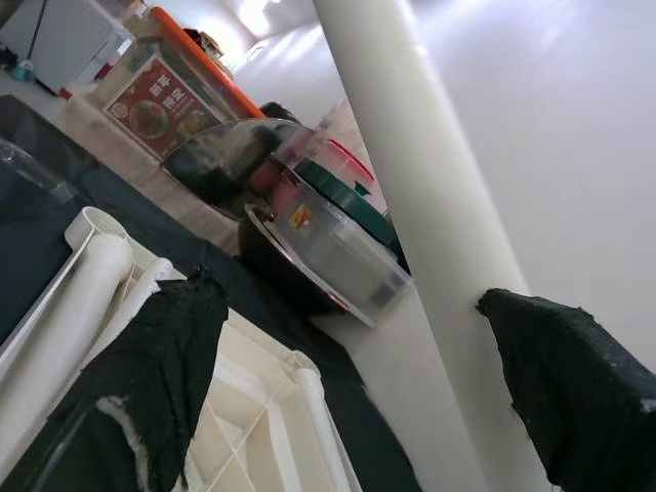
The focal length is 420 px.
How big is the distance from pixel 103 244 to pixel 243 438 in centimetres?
24.2

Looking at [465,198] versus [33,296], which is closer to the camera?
[465,198]

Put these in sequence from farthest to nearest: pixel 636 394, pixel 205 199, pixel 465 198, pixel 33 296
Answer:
pixel 205 199, pixel 33 296, pixel 465 198, pixel 636 394

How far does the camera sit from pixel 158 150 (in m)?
1.09

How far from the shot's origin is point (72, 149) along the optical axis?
2.179ft

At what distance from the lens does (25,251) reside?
368 mm

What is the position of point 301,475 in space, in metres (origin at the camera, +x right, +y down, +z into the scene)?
(-0.030, 0.228, 0.416)

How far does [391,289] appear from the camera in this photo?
0.98m

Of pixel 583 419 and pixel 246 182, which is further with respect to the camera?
pixel 246 182

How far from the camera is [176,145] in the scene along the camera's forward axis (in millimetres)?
1093

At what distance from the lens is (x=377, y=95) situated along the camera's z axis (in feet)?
0.42

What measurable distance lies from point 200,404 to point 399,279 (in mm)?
903

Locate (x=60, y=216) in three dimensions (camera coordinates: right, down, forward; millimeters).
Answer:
(-301, -33, 463)

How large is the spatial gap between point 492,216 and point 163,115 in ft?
3.62

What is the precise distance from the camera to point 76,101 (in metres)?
0.97

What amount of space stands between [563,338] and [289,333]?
72.1 cm

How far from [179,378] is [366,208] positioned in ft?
2.83

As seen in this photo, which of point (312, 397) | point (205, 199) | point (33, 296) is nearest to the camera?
point (33, 296)

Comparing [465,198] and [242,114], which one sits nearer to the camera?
[465,198]

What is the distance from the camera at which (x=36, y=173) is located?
1.641 ft

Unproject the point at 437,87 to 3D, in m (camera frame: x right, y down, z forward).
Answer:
(0.034, -0.051, 0.134)

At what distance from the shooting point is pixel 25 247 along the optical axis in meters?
0.37
